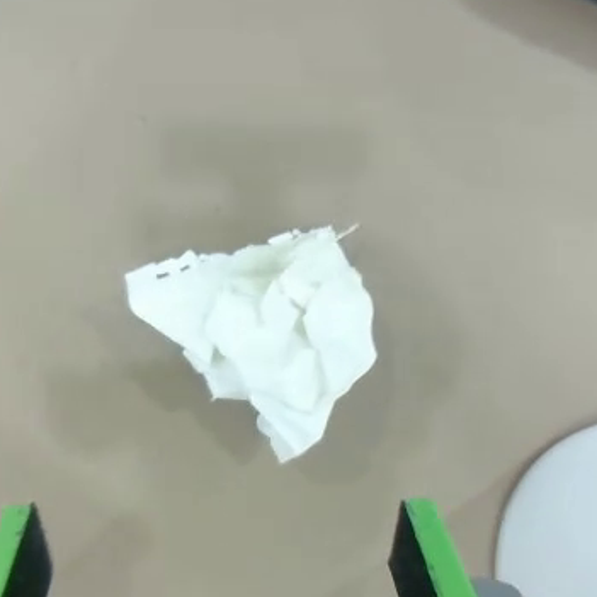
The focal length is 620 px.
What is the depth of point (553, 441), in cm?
26.2
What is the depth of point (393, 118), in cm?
22.5
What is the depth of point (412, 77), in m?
0.221
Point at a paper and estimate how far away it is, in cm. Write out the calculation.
Location: (271, 320)
Edges: (204, 374), (339, 247)
Size in pixels = sqrt((339 - 204)^2 + (374 - 247)^2) = 185 px
Actual size: about 6.7 cm
Depth = focal length * actual size / size in pixels = 620 * 6.7 / 185 = 22.5 cm
